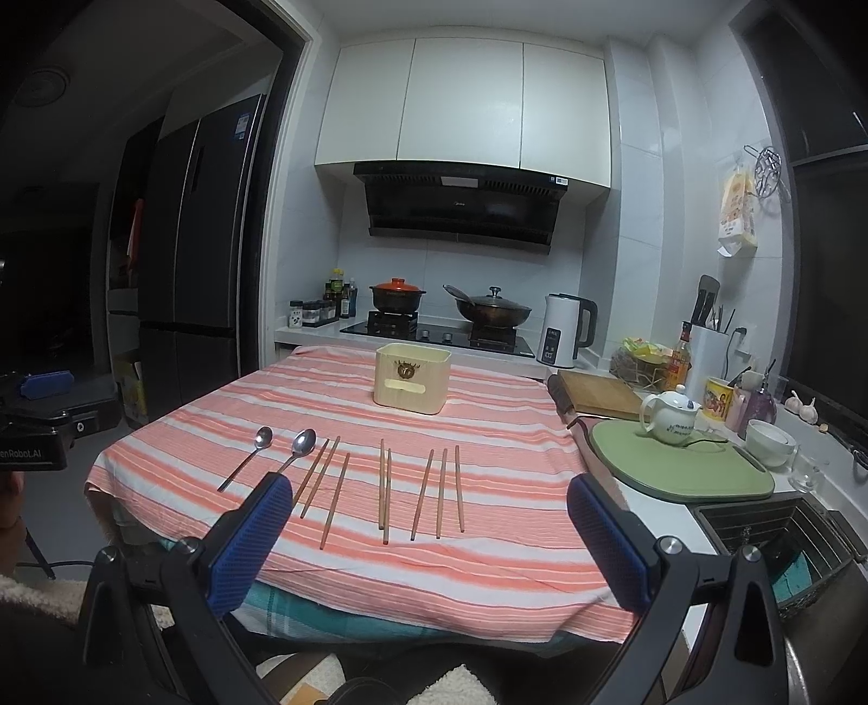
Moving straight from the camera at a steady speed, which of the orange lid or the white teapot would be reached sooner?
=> the white teapot
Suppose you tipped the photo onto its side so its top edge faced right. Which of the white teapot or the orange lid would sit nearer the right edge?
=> the orange lid
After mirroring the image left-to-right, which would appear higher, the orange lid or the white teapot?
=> the orange lid
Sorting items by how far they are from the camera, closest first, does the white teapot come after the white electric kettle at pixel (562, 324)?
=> no
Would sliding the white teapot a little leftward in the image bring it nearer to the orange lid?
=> yes
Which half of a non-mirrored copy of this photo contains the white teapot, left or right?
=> right
